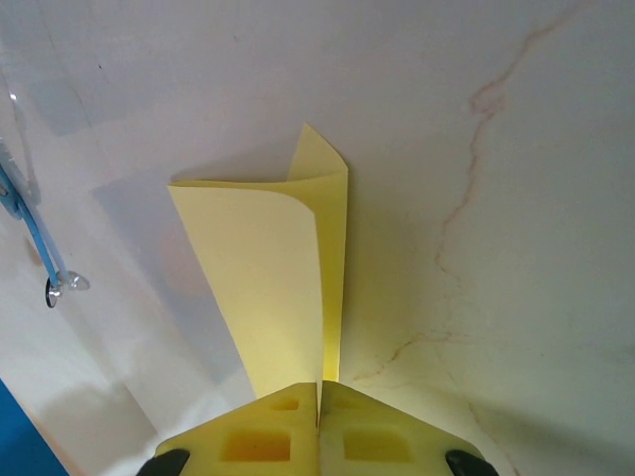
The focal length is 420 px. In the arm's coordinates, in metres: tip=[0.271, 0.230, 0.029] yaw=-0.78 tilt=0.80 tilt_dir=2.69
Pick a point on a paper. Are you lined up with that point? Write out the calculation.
Paper: pixel (268, 239)
Where the gripper would land if lowered straight down: (370, 355)
Gap right in the picture ≈ -0.035 m
Gap up in the picture ≈ 0.019 m
Picture right, in the arm's axes = (cos(yaw), sin(yaw)) = (cos(-0.78), sin(-0.78)) = (0.711, -0.703)
Picture up, in the arm's axes = (-sin(yaw), cos(yaw)) = (0.703, 0.711)
Move = gap right × picture right + gap up × picture up = -0.035 × (0.711, -0.703) + 0.019 × (0.703, 0.711) = (-0.012, 0.038) m
Target = tip + move = (0.271, 0.230) + (-0.012, 0.038) = (0.259, 0.268) m
Distance to move = √((-0.012)² + 0.038²) = 0.040 m
Lined up (within 0.02 m)? 0.040 ≥ 0.02, so no
